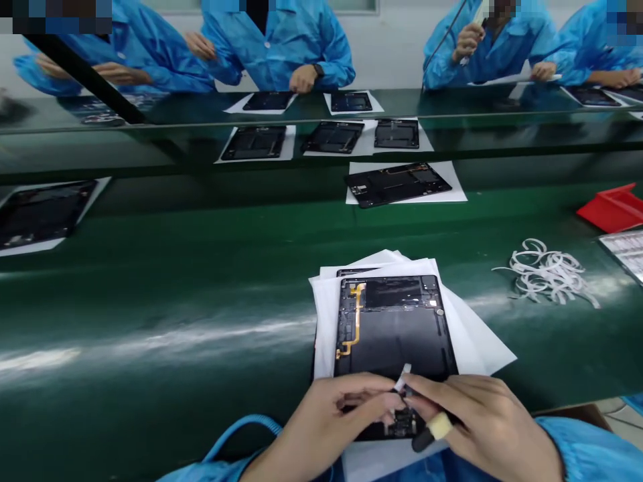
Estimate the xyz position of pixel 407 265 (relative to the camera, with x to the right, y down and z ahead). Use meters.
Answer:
(0.143, 0.055, 0.331)

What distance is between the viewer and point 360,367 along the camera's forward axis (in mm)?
270

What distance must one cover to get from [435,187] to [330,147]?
0.359m

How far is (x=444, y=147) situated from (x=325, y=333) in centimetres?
106.7

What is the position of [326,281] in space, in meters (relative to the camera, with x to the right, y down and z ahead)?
(0.010, 0.087, 0.354)

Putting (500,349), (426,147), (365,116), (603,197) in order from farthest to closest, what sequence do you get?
(365,116) → (426,147) → (603,197) → (500,349)

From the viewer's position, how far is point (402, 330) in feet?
0.909

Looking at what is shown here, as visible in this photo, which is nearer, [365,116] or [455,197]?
[455,197]

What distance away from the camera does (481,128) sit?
0.755 m

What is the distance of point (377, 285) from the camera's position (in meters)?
0.324

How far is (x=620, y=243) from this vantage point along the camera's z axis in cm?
24.9

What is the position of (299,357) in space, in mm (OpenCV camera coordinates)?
(-27, 212, 311)

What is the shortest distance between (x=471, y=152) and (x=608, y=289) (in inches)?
24.68

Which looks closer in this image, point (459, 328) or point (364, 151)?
point (459, 328)

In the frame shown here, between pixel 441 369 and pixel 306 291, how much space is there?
24.4 centimetres

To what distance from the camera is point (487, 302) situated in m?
0.278

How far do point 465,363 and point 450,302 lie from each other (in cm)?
10.1

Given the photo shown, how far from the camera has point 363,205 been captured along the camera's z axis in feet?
1.537

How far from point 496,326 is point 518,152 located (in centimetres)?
94.4

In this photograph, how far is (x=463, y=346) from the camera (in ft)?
0.795

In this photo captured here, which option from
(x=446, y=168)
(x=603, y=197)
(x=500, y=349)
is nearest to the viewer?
(x=500, y=349)

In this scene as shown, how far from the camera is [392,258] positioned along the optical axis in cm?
34.9

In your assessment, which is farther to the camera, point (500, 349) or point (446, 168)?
point (446, 168)
